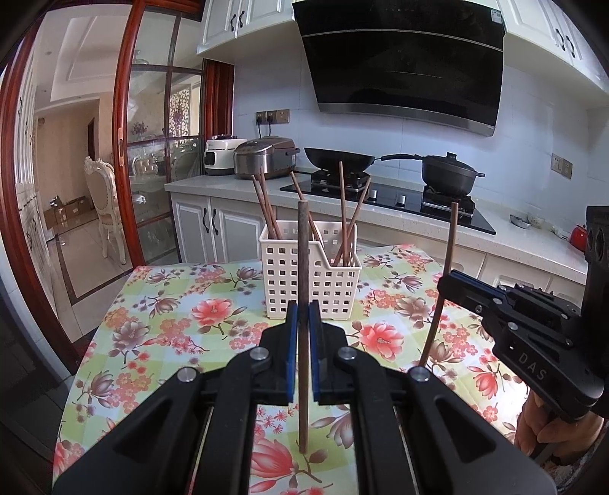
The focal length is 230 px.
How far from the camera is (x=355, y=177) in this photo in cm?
89.1

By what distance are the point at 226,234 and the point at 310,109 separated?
85.7cm

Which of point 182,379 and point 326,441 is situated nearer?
point 182,379

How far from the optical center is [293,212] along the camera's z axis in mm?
825

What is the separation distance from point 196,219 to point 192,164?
0.623 m

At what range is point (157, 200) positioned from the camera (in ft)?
4.194

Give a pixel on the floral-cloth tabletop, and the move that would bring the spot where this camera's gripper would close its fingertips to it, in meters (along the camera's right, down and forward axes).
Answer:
(171, 316), offset (-0.239, 0.085, 0.236)

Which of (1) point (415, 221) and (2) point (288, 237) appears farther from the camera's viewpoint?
(1) point (415, 221)

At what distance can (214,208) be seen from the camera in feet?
3.362

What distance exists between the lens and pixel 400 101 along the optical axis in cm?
85.6

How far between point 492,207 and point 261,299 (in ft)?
3.925

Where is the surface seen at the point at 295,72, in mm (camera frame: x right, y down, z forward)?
(-50, -1078, 1129)

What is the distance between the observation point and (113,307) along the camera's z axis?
0.356 meters

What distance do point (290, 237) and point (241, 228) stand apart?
648mm

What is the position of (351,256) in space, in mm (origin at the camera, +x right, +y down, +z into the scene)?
(78, 10, 380)

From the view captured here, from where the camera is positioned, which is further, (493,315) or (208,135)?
(208,135)

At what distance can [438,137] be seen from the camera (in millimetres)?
939

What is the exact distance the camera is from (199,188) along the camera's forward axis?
3.312 ft

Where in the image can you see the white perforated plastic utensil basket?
[308,282]
